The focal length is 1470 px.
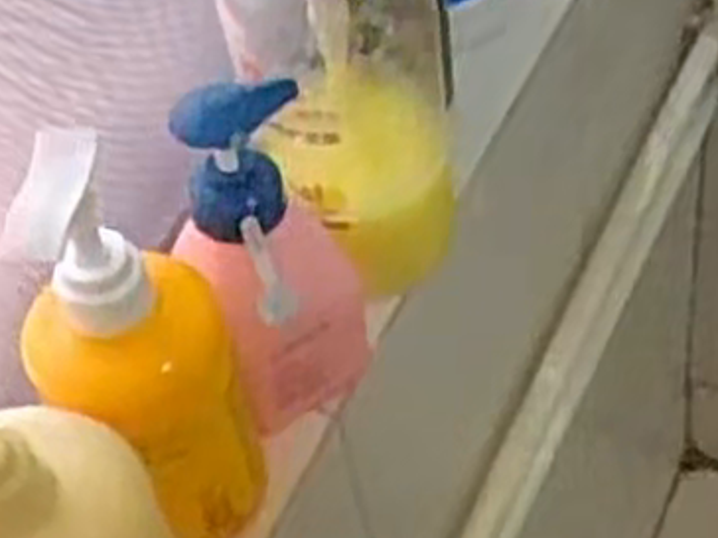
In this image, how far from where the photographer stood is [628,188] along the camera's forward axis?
1002mm

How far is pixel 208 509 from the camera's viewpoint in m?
0.58

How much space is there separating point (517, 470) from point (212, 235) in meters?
0.36

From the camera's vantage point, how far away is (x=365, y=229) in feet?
2.18

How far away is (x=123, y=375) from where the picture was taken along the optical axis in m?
0.53

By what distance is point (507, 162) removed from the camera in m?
0.89

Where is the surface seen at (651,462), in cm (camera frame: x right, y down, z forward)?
(33.1, 22.0, 163.8)

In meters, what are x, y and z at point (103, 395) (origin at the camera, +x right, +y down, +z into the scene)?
(-0.089, 0.044, 0.533)

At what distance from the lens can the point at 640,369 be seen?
62.32 inches

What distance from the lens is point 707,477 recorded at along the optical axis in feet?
5.50

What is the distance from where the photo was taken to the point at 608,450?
1620mm

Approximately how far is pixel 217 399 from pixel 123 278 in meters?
0.07

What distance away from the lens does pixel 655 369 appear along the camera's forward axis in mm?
1593

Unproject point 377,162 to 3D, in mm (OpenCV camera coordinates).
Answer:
(9, -46, 647)
